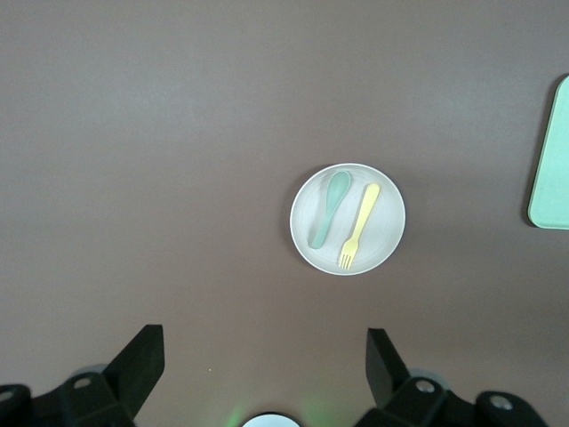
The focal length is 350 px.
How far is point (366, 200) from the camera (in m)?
0.60
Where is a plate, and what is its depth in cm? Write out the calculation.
Position in the image: (382, 233)
Endpoints: (290, 219), (404, 219)
Apparent size = 404 - 290 = 114 px
Real size ~ 20.1 cm
Depth = focal length * real size / apparent size = 350 * 20.1 / 114 = 61.7 cm
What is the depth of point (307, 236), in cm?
61.7
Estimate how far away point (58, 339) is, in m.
0.66
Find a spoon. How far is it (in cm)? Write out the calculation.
Position in the image: (339, 184)
Endpoints: (313, 248), (344, 171)
Apparent size = sqrt((344 - 313)**2 + (248 - 171)**2) = 83 px
Real size ~ 14.6 cm
Depth = focal length * real size / apparent size = 350 * 14.6 / 83 = 61.6 cm
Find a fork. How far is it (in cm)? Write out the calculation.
Position in the image: (350, 246)
Endpoints: (342, 268), (375, 183)
Apparent size = sqrt((375 - 342)**2 + (268 - 183)**2) = 91 px
Real size ~ 16.2 cm
Depth = focal length * real size / apparent size = 350 * 16.2 / 91 = 62.3 cm
